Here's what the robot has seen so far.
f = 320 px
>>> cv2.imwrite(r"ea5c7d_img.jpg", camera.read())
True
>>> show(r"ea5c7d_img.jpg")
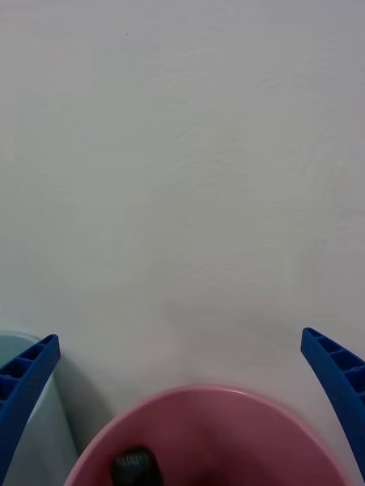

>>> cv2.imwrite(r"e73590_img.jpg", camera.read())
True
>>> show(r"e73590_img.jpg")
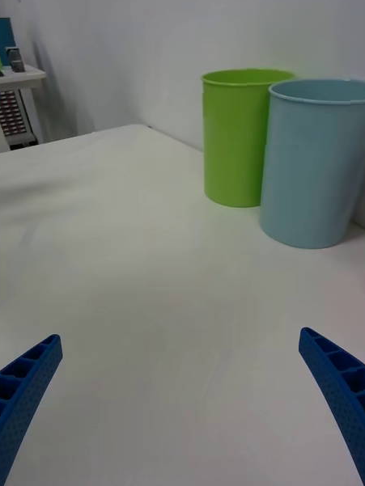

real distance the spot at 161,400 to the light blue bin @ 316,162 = 0.351 meters
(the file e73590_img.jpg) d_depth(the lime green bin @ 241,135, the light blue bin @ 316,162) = 0.107 meters
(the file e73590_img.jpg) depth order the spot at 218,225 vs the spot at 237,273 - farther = the spot at 218,225
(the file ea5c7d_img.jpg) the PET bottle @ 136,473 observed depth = 0.213 meters
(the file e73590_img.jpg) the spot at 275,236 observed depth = 0.528 meters
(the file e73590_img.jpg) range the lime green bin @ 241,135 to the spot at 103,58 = 0.893 meters
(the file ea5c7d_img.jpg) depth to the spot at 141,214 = 0.220 meters
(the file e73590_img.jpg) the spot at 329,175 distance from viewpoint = 0.435 meters
